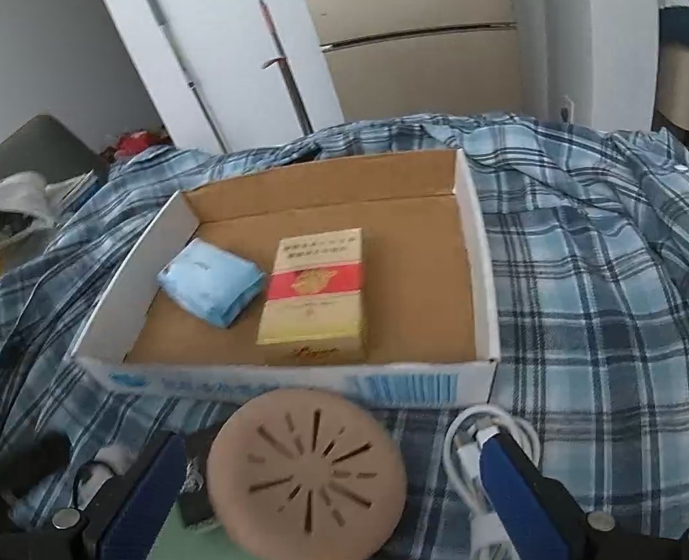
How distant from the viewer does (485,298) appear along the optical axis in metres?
0.172

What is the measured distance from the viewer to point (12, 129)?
5.988 ft

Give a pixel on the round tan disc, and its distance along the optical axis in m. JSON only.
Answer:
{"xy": [309, 478], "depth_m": 0.141}

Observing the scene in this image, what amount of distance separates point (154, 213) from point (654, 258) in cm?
43.7

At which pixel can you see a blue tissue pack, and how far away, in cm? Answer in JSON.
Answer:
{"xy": [211, 282], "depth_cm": 24.7}

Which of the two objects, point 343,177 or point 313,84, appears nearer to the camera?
point 343,177

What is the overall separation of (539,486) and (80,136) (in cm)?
329.8

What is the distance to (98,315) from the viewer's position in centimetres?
23.1

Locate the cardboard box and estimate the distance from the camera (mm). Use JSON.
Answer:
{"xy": [482, 282], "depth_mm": 183}

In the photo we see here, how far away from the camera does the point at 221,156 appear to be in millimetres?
447

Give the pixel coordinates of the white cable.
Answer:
[489, 549]

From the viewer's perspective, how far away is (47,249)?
1.178 feet

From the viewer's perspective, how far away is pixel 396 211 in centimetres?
29.7

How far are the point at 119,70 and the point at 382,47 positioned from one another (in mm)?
2838

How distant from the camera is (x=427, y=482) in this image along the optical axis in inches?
6.19

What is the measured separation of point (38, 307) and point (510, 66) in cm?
111.8

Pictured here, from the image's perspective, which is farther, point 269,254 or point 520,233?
point 269,254

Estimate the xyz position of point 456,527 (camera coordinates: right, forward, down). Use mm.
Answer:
(48, 139, 101)

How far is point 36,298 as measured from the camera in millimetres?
291

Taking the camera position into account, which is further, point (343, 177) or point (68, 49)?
point (68, 49)

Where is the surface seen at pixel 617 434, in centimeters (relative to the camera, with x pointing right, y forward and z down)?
(12.9, 14.5, 6.7)
